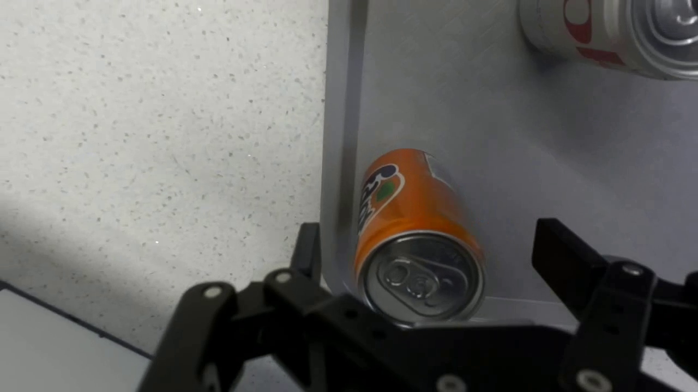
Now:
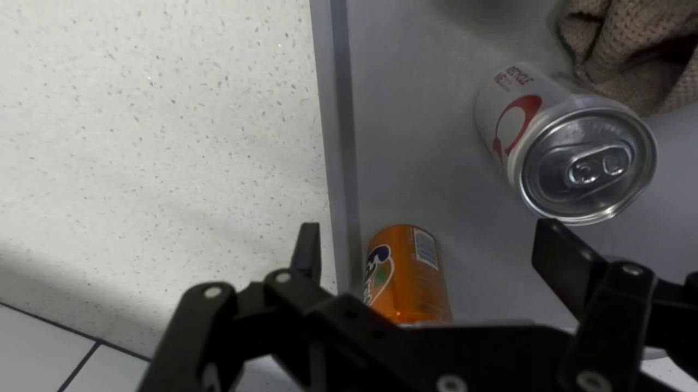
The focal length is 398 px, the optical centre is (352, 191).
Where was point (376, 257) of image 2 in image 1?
[378, 176]
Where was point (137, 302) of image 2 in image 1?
[59, 233]
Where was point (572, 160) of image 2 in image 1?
out of view
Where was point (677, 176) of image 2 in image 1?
out of view
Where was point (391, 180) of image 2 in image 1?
[403, 88]
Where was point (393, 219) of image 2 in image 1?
[399, 143]
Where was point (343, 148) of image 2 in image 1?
[350, 36]
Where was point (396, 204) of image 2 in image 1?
[405, 123]
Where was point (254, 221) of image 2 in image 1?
[225, 131]
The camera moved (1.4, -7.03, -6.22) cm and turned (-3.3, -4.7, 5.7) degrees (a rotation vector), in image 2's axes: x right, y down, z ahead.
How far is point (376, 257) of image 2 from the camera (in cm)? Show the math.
Same point in image 1: (378, 176)
Lens distortion: small
Without the rotation = (378, 176) rotated by (3.3, 4.7, -5.7) degrees = (408, 149)
Shift in y = 149 − 257 = -108 px
Pixels from centre = 149 − 191 = -42 px
Depth = (focal length × move down − pixels from centre × move ahead) / shift = (398 × (-7.03) − (-42) × (-6.22)) / (-108) = (-2797.94 − 261.24) / (-108) = -3059.18 / (-108) = 28.3 cm
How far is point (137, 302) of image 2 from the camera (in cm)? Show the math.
Same point in image 1: (59, 233)
Lens distortion: small
Without the rotation = (59, 233) rotated by (3.3, 4.7, -5.7) degrees = (112, 234)
Shift in y = 234 − 302 = -68 px
Pixels from centre = 234 − 191 = 43 px
Depth = (focal length × move down − pixels from centre × move ahead) / shift = (398 × (-7.03) − 43 × (-6.22)) / (-68) = (-2797.94 − (-267.46)) / (-68) = -2530.48 / (-68) = 37.2 cm
